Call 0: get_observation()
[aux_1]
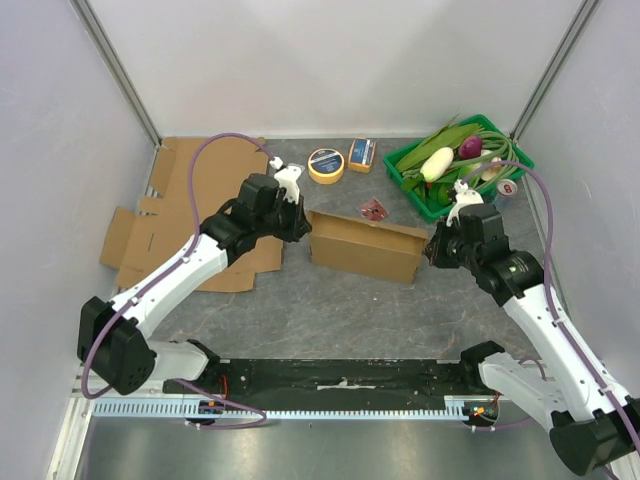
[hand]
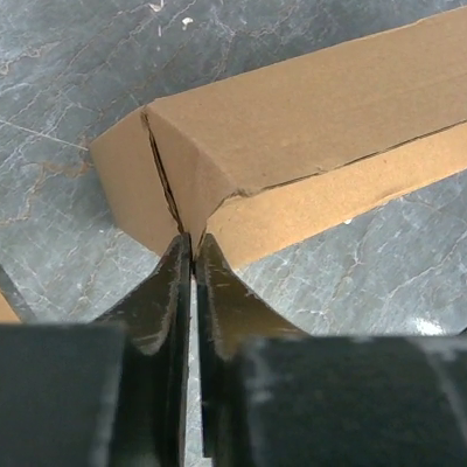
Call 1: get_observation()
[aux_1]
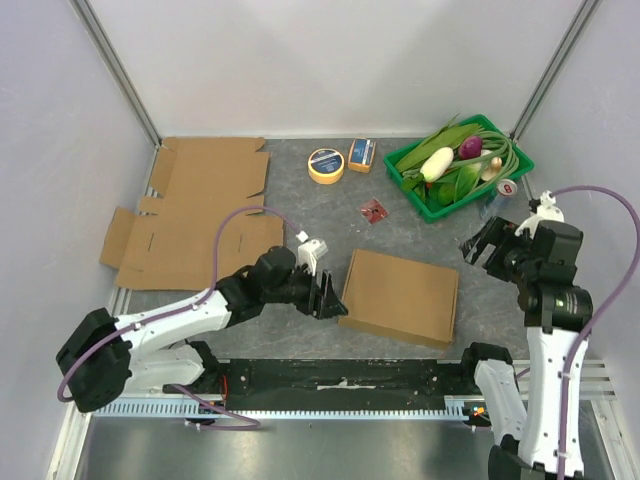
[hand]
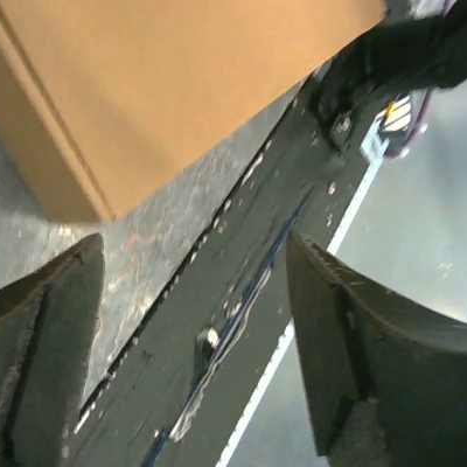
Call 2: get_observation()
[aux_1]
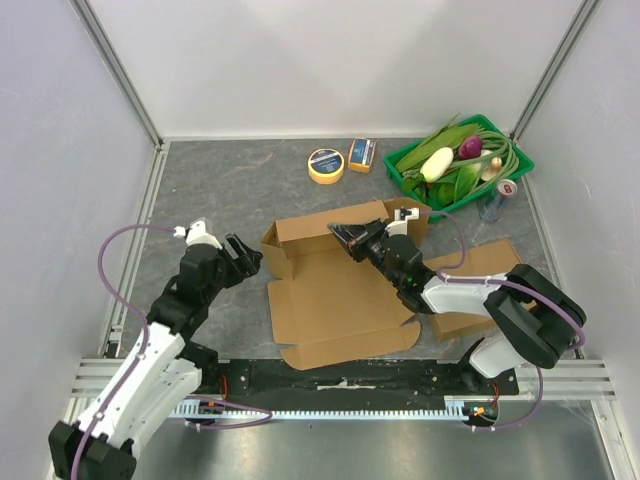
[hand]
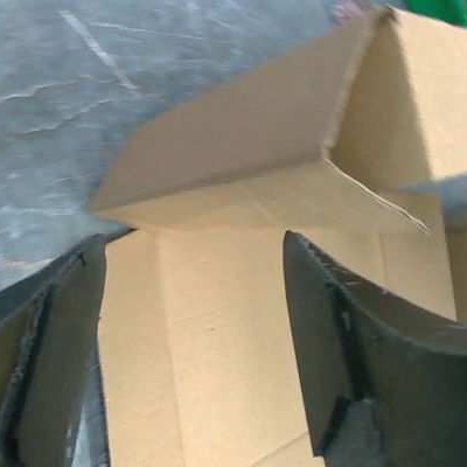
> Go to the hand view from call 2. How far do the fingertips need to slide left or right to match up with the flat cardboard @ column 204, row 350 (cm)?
Right 0.6 cm.
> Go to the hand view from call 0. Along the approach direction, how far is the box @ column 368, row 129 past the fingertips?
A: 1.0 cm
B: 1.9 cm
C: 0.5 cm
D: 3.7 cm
D
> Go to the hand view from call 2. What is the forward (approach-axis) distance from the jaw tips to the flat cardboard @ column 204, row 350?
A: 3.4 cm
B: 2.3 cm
A
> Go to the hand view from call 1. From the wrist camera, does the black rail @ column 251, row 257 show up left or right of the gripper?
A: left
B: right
B
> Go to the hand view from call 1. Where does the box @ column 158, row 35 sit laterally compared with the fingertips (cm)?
Left 1.4 cm.
